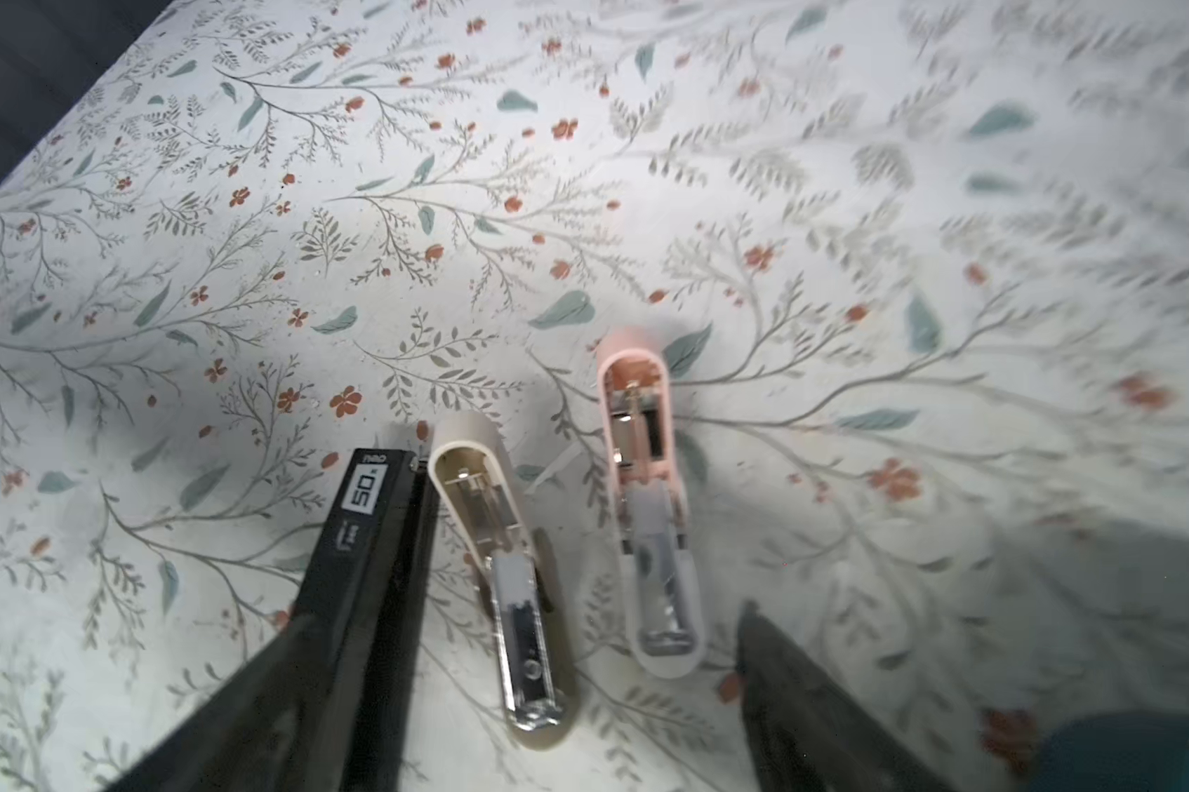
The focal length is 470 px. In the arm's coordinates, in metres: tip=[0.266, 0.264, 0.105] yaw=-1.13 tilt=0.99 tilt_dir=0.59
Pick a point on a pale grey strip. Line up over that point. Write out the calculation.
Pale grey strip: at (511, 586)
Where the gripper would land: (583, 647)
Offset right in the image ~ -0.022 m
Offset up in the image ~ 0.018 m
Image right, in the arm's axes = (cos(yaw), sin(yaw)) = (cos(-1.13), sin(-1.13)) = (0.427, -0.904)
Image up, in the arm's axes = (-sin(yaw), cos(yaw)) = (0.904, 0.427)
Move = offset right * image right + offset up * image up = -0.022 * (0.427, -0.904) + 0.018 * (0.904, 0.427) = (0.007, 0.028) m
Goal = tip + move = (0.266, 0.264) + (0.007, 0.028) = (0.273, 0.292) m
Distance to move = sqrt(0.007**2 + 0.028**2) = 0.029 m
Lined up before the move (within 0.02 m)? 0.029 >= 0.02, so no
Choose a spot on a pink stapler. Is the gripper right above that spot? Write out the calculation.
Pink stapler: at (649, 504)
Where the gripper would land: (583, 647)
Offset right in the image ~ 0.029 m
Offset up in the image ~ 0.041 m
Image right, in the arm's axes = (cos(yaw), sin(yaw)) = (cos(-1.13), sin(-1.13)) = (0.427, -0.904)
Image up, in the arm's axes = (-sin(yaw), cos(yaw)) = (0.904, 0.427)
Move = offset right * image right + offset up * image up = 0.029 * (0.427, -0.904) + 0.041 * (0.904, 0.427) = (0.049, -0.009) m
Goal = tip + move = (0.266, 0.264) + (0.049, -0.009) = (0.315, 0.255) m
Distance to move = sqrt(0.049**2 + (-0.009)**2) = 0.050 m
Lined up (within 0.02 m)? 0.050 >= 0.02, so no
